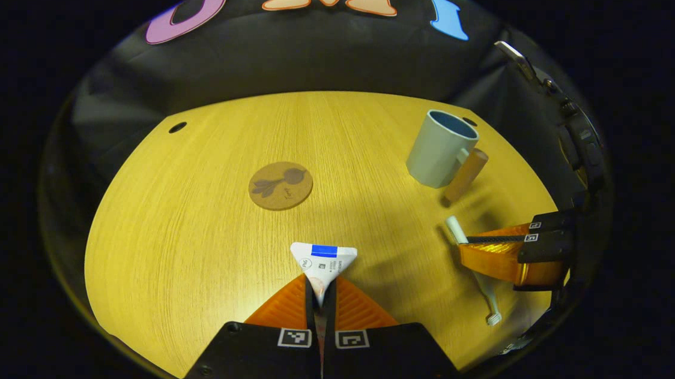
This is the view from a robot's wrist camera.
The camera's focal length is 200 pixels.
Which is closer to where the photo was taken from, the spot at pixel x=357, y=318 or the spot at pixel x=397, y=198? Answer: the spot at pixel x=357, y=318
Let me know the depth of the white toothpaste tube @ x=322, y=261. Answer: about 126mm
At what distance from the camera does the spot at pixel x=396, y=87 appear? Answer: about 498mm
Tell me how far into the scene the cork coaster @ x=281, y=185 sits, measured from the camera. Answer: about 210mm
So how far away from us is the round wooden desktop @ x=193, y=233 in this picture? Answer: about 161mm
